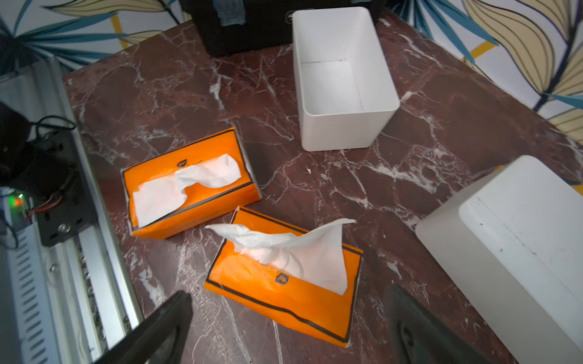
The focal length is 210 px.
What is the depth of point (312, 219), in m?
0.31
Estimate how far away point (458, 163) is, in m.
0.34
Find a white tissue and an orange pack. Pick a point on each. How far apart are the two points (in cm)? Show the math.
White tissue: at (158, 196), depth: about 24.4 cm
Orange pack: at (209, 202), depth: about 25.1 cm
Offset across the image: about 5.8 cm
Depth offset = 25.1 - 24.4 = 0.7 cm
Straight-line distance = sqrt(offset across the image^2 + depth offset^2) = sqrt(5.8^2 + 0.7^2) = 5.8 cm
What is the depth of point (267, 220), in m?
0.24
